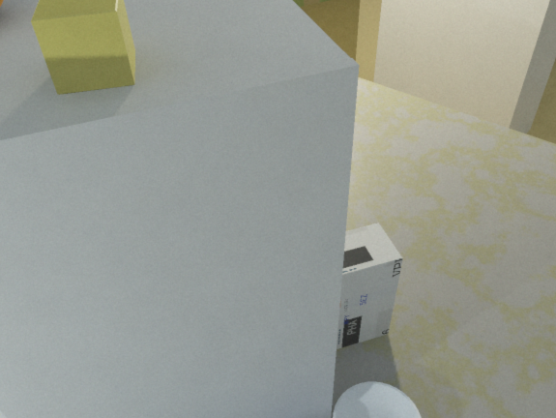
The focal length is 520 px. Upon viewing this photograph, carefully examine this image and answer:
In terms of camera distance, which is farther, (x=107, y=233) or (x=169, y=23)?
(x=169, y=23)

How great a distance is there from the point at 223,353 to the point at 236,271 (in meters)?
0.108

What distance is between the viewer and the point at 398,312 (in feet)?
2.531

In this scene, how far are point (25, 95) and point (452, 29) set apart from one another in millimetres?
1757

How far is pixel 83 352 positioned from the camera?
16.00 inches

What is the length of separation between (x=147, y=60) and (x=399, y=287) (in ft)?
1.911

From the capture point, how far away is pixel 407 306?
2.555ft

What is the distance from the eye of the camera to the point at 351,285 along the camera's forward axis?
0.639 m

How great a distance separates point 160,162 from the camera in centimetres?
31.8

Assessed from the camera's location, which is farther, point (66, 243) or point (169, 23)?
point (169, 23)

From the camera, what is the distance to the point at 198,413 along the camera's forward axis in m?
0.526

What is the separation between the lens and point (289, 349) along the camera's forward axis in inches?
19.92

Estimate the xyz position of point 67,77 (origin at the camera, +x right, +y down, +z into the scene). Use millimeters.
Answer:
(-123, -76, 303)

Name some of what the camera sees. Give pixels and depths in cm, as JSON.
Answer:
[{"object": "cube", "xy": [85, 38], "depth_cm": 29.0}]

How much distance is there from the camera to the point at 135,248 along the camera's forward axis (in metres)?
0.356

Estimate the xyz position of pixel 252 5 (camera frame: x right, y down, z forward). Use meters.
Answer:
(-0.019, -0.155, 0.399)

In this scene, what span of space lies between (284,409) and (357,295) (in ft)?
0.544
